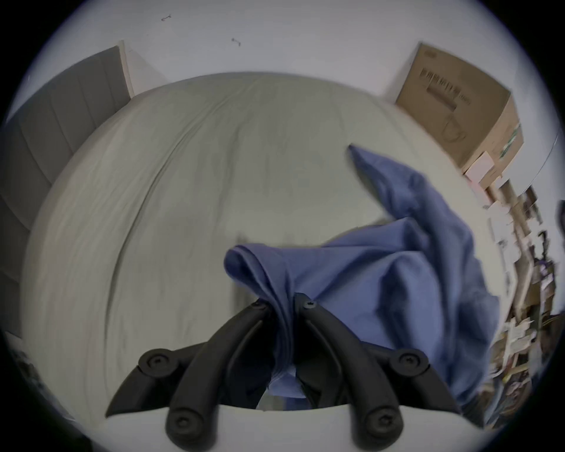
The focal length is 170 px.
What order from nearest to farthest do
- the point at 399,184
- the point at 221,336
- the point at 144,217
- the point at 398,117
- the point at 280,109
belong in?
the point at 221,336, the point at 144,217, the point at 399,184, the point at 280,109, the point at 398,117

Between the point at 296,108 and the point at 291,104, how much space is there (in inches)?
0.91

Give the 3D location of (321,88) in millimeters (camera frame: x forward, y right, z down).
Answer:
(474, 146, -516)

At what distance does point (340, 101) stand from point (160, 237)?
56.4 centimetres

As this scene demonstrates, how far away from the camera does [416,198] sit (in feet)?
0.647

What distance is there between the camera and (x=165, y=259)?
0.423 ft

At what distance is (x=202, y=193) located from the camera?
17.0 centimetres

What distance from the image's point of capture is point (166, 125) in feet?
0.814

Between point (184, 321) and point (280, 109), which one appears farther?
point (280, 109)

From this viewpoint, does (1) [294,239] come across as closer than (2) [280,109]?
Yes

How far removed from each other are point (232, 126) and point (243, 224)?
0.201 metres

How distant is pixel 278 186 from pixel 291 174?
2.7cm

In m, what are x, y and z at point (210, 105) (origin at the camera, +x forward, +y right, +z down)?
(0.301, -0.169, -0.285)

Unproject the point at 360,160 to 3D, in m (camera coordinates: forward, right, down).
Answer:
(0.228, 0.121, -0.102)

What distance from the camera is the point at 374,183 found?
0.704 feet

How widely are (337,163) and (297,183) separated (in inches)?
3.21

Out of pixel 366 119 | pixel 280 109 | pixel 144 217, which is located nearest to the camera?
pixel 144 217

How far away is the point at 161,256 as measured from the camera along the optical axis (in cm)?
13.0

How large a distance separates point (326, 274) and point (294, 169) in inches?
5.31

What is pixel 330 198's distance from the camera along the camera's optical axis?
0.188 m

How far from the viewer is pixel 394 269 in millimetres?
143

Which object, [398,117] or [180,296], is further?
[398,117]

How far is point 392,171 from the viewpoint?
228mm
